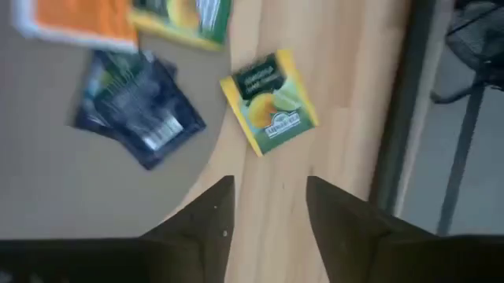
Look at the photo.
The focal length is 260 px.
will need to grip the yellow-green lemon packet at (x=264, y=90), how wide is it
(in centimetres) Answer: Roughly 6.5 cm
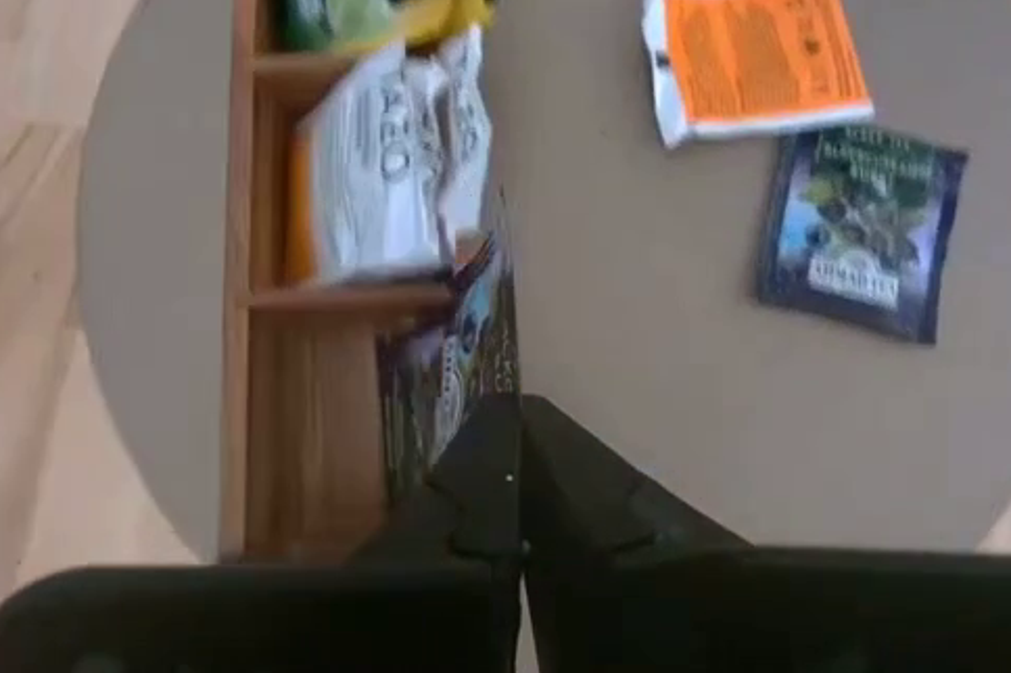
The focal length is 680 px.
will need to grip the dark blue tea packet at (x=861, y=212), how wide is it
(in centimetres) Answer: Roughly 6.4 cm
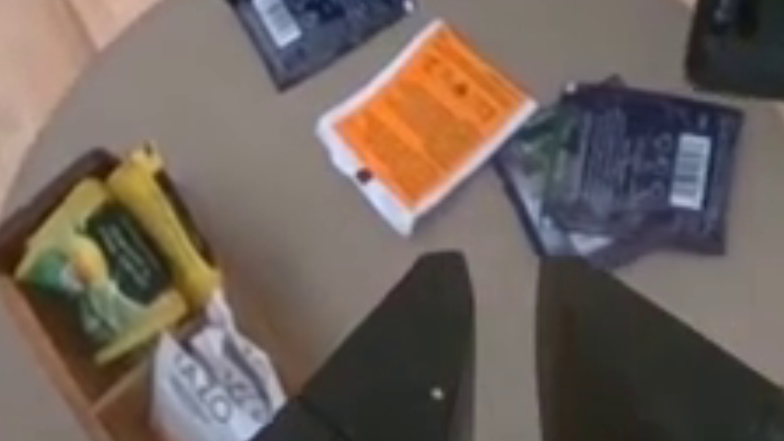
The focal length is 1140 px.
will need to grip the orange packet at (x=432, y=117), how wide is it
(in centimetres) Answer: Roughly 8.0 cm
